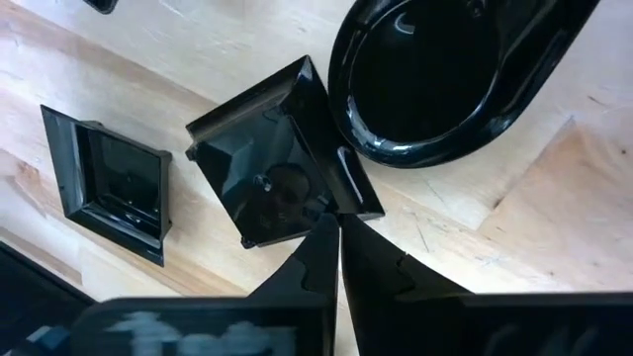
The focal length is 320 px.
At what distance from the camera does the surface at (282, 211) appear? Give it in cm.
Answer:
12.2
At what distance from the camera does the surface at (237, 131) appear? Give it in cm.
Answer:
11.3
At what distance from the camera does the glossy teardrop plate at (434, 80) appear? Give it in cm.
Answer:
8.7
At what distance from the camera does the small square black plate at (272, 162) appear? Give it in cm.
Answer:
11.4
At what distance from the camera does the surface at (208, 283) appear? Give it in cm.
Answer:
17.3
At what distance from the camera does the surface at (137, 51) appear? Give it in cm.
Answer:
12.5
